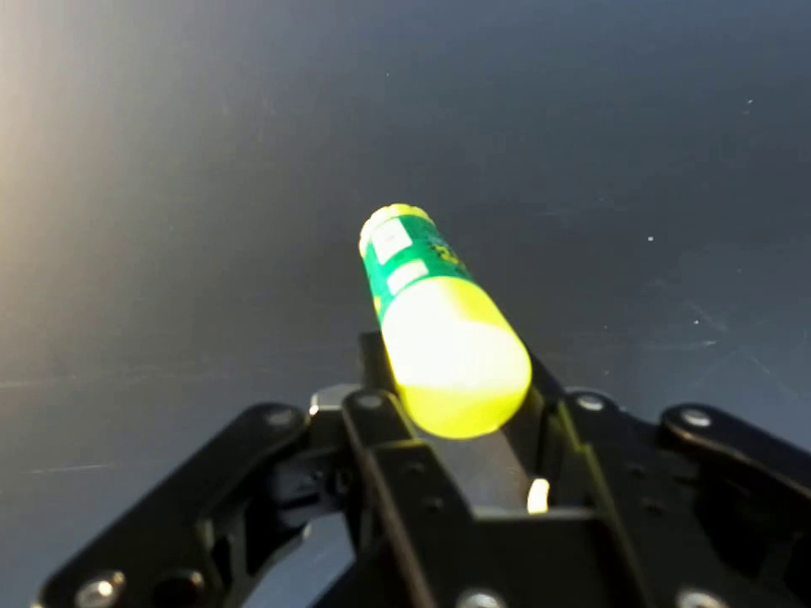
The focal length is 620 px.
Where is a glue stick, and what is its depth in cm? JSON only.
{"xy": [444, 321], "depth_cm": 13.5}
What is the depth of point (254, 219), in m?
0.308
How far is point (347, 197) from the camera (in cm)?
30.6
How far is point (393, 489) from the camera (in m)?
0.092
